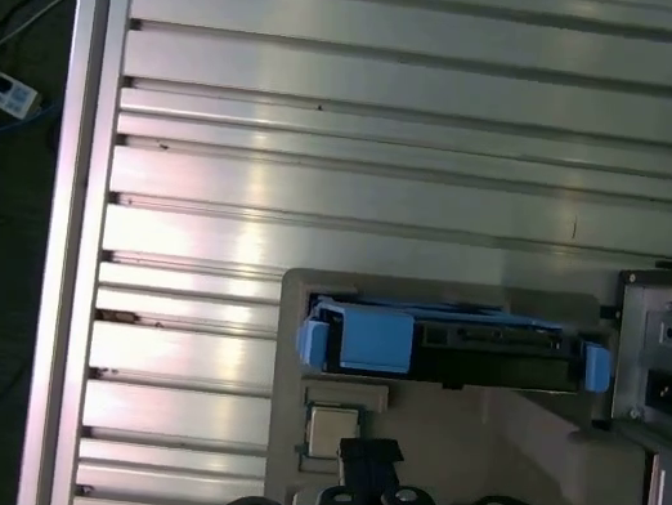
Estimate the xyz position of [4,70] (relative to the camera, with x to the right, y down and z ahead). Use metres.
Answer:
(-0.760, -0.418, 1.164)

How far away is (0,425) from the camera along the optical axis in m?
1.14

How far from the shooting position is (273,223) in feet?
1.15

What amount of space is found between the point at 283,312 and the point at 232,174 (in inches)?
3.95

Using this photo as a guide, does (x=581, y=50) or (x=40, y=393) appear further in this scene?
(x=581, y=50)

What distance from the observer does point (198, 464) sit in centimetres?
34.1

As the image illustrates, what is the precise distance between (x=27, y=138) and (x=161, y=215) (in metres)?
1.03

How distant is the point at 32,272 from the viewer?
1151 mm

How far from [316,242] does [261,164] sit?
0.07 metres

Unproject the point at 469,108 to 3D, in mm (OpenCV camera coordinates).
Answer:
(92, -99, 357)

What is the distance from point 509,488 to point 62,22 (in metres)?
1.32

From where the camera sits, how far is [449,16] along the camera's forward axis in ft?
1.18

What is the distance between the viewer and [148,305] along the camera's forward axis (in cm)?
34.5

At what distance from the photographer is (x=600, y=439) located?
20.9 cm

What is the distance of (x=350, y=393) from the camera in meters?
0.33
